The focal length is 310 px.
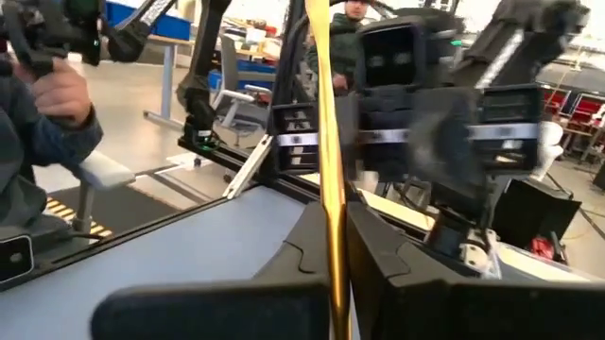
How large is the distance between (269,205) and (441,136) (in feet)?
1.443

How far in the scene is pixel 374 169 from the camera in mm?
232

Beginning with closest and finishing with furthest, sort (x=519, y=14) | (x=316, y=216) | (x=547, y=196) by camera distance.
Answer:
(x=316, y=216), (x=519, y=14), (x=547, y=196)

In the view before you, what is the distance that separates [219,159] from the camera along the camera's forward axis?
74.0 centimetres

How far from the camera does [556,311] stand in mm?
36

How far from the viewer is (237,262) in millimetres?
421

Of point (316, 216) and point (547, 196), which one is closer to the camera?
point (316, 216)

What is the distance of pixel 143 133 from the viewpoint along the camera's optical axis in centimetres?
287.3

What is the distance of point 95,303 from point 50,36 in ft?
1.022

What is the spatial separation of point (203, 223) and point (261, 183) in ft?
0.663

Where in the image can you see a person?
(43,112)

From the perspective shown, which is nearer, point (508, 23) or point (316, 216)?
point (316, 216)

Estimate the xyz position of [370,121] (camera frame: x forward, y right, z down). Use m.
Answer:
(0.232, 0.051, -0.037)

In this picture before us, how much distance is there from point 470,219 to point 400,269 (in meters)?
0.478

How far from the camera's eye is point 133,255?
39.0cm

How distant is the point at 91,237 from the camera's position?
1.289 feet

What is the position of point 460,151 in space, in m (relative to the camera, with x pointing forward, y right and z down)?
(0.194, 0.101, -0.012)

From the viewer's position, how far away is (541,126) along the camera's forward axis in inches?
7.42
